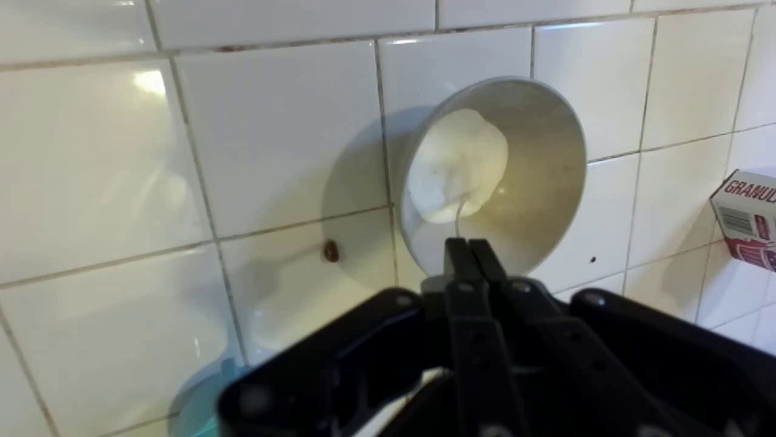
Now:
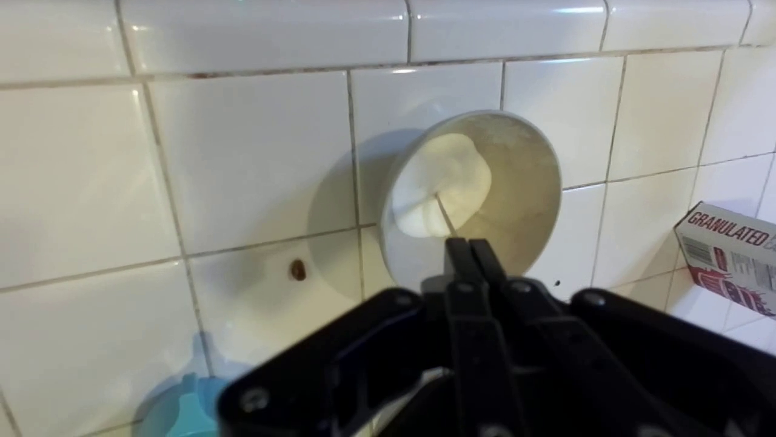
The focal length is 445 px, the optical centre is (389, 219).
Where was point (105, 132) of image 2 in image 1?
[132, 110]
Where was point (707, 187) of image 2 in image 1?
[743, 154]
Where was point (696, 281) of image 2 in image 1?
[733, 254]
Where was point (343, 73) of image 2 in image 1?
[370, 42]
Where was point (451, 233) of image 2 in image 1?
[484, 209]
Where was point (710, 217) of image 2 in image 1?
[749, 185]
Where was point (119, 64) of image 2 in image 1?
[144, 39]
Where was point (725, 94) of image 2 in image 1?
[759, 55]
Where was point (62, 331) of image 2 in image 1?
[95, 321]
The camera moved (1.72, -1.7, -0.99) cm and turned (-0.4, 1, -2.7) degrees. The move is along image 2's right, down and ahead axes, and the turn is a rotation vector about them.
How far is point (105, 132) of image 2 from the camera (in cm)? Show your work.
Same point in image 1: (132, 110)
Lens distortion: small
With the camera's turn undone = (132, 110) rotated by (0.4, -1, 2.7) degrees = (127, 93)
Parallax in y = 93 - 132 = -39 px
Pixels from centre = 93 - 219 = -126 px
Depth = (focal length · move down - pixels from centre · move ahead) / parallax = (445 · (-1.7) - (-126) · (-0.99)) / (-39) = (-756.5 - 124.74) / (-39) = -881.24 / (-39) = 22.6 cm
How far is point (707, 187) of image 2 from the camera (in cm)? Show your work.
Same point in image 1: (743, 154)
Lens distortion: small
With the camera's turn undone = (743, 154) rotated by (0.4, -1, 2.7) degrees = (733, 168)
Parallax in x = 733 - 707 = 26 px
Pixels from centre = 733 - 389 = 344 px
Depth = (focal length · move right - pixels from centre · move ahead) / parallax = (445 · 1.72 - 344 · (-0.99)) / 26 = (765.4 - (-340.56)) / 26 = 1105.96 / 26 = 42.5 cm
